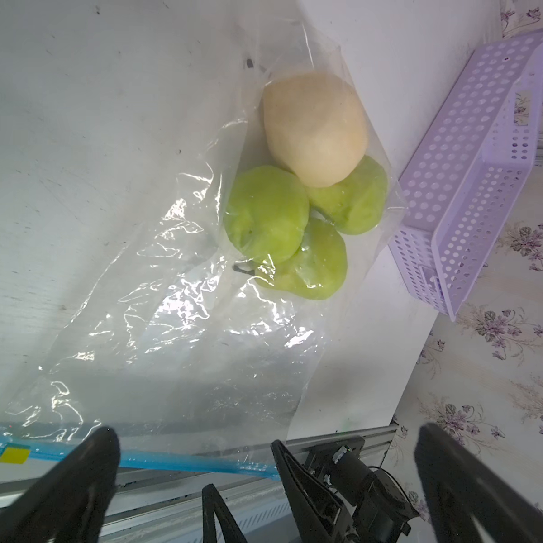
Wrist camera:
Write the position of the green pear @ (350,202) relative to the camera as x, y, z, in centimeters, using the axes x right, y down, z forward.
[7.4, -5.6, 27.7]
